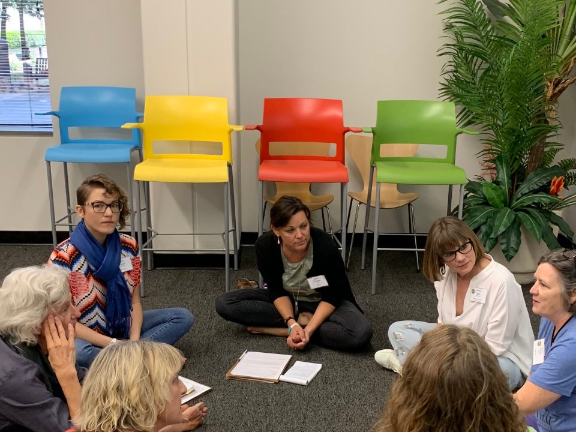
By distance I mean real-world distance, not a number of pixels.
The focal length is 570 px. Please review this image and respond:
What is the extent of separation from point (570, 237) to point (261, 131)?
2.08 m

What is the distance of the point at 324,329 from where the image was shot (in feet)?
9.01

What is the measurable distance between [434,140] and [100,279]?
2.21 meters

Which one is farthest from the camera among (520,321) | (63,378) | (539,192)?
(539,192)

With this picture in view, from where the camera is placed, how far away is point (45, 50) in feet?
14.0

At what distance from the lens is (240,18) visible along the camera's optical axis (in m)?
4.13

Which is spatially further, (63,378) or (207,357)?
(207,357)

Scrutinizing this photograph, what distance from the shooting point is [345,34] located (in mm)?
4142

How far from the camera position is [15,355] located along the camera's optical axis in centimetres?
163

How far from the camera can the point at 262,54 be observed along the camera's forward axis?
4189 mm

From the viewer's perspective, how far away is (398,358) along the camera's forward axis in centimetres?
257

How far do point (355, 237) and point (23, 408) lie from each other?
314 cm

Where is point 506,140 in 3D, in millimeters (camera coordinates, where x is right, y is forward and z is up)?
(1357, 3488, 469)

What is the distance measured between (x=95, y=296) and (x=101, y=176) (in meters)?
0.51

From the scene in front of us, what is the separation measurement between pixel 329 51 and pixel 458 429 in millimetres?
3478

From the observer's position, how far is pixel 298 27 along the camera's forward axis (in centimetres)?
414

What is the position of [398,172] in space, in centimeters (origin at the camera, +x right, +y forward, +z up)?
(64, 331, 25)

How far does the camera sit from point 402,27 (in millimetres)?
4114

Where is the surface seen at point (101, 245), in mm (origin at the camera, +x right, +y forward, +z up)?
(-780, 2467, -125)

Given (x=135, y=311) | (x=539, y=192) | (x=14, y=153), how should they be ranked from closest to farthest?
(x=135, y=311) → (x=539, y=192) → (x=14, y=153)

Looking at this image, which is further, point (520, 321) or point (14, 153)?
point (14, 153)

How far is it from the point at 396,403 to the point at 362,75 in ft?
11.1

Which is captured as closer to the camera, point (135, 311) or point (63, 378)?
point (63, 378)
